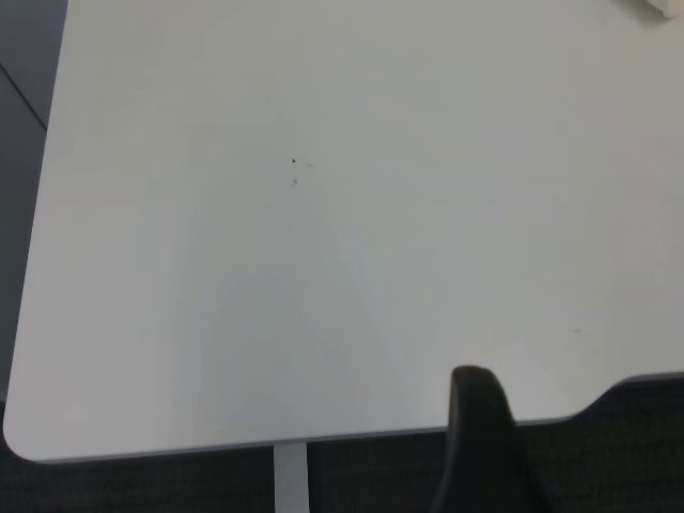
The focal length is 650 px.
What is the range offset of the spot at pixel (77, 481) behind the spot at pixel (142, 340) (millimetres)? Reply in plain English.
The range offset of the spot at pixel (77, 481) beyond the spot at pixel (142, 340) is 782 mm.
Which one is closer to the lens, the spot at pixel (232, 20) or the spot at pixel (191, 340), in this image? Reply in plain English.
Of the two, the spot at pixel (232, 20) and the spot at pixel (191, 340), the one nearest the camera is the spot at pixel (191, 340).
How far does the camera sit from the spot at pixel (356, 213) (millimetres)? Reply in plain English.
The distance from the camera to the spot at pixel (356, 213) is 549 mm.
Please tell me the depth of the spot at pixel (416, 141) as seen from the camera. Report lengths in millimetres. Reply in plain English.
Along the camera's viewing axis, the spot at pixel (416, 141) is 576 mm out.
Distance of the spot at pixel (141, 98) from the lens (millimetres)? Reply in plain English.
The z-distance from the camera to the spot at pixel (141, 98) is 611 mm.
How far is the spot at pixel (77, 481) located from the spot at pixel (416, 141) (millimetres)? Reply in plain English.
The distance of the spot at pixel (77, 481) from the spot at pixel (416, 141) is about 1071 mm.
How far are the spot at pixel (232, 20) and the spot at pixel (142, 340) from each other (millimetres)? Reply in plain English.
From the spot at pixel (232, 20) to the spot at pixel (142, 340) it is 330 mm.
